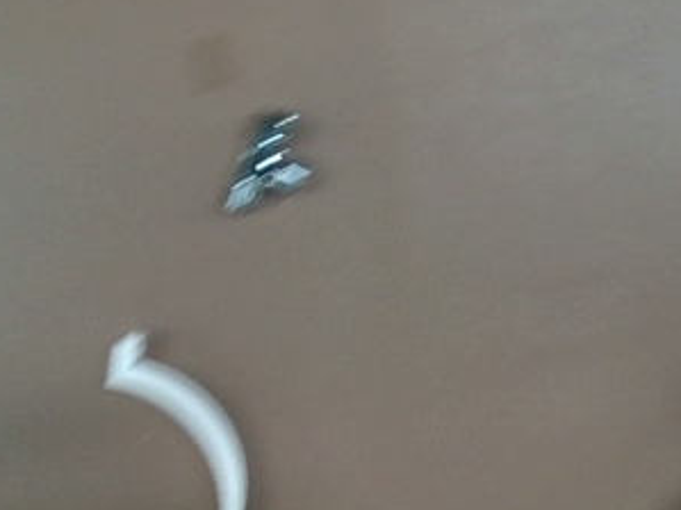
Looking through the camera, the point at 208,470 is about 52.7 cm away.
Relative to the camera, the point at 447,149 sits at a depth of 52.1 cm.
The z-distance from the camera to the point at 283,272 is 52.2 cm.
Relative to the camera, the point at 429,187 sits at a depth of 52.2 cm.
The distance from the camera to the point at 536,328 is 52.8 cm.
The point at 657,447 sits 53.5 cm from the camera.
